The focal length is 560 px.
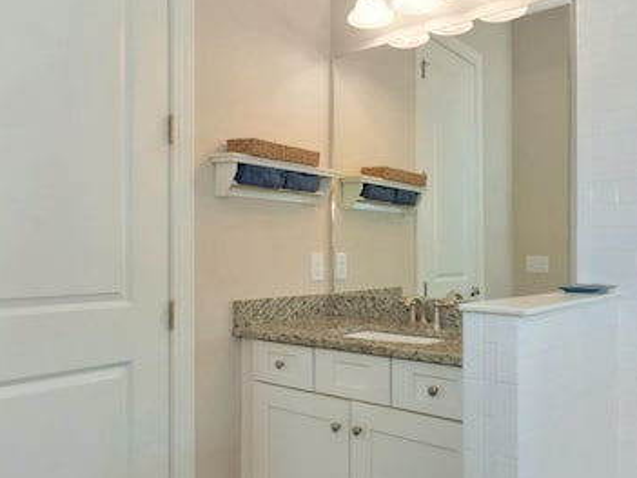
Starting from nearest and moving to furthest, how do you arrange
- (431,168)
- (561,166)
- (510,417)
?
(510,417) < (561,166) < (431,168)

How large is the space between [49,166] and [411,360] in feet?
3.89

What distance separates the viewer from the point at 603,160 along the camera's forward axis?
1.70 metres

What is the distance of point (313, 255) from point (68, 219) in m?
1.05

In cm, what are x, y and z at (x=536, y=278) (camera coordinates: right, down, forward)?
(76, 14, 191)

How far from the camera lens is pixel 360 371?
1.76 meters

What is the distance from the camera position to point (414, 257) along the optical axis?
2308 millimetres

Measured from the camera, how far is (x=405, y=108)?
238 centimetres

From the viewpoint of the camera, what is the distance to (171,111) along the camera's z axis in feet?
6.34

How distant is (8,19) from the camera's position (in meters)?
1.58

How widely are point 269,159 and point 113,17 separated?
2.22ft

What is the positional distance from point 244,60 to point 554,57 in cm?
114

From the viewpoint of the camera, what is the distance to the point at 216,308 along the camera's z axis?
2062 mm

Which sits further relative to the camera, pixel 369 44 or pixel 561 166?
pixel 369 44

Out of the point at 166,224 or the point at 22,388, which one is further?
the point at 166,224

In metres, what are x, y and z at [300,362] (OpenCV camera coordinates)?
(-0.06, 0.44, 1.94)

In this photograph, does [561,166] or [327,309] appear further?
[327,309]

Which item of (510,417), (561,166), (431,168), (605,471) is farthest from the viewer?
(431,168)

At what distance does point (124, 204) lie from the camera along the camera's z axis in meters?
1.80

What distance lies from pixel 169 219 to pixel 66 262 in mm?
373

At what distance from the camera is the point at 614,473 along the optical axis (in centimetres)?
160

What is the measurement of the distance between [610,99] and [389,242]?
3.37ft

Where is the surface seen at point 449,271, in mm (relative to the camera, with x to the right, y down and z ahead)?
(525, 133, 2198)
